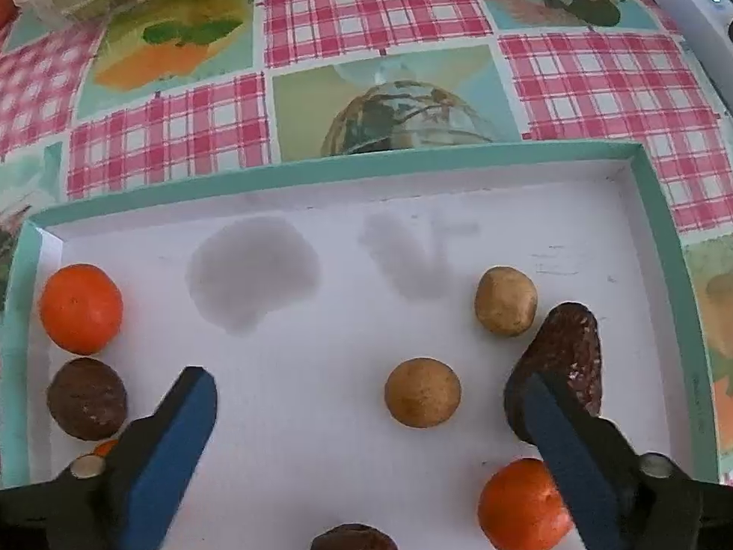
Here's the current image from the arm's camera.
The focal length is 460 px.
> Sweeping the gripper from the image's right edge toward its left edge, which object does it meet first, the dark wrinkled round fruit seen at 86,397 or the orange seen at 518,508?
a. the dark wrinkled round fruit b. the orange
b
> In the camera's view, should the gripper head left or right to get from the dark wrinkled round fruit seen at 86,397 to the small tan fruit seen at 421,392?
a. right b. left
a
> If the image were flipped so that up becomes down, which side of the small tan fruit seen at 421,392 would the long dark wrinkled fruit seen at 563,358 be on, right or left?
a. right b. left
a
> If you swept your gaze across the photo from one side edge to the other, which edge, right or left, should you start from to reach the long dark wrinkled fruit seen at 563,358 as early as possible?
a. left b. right
b
> For the shortest reach from an image edge to the orange seen at 518,508, should the arm enter from the right or left edge?
a. left b. right
b
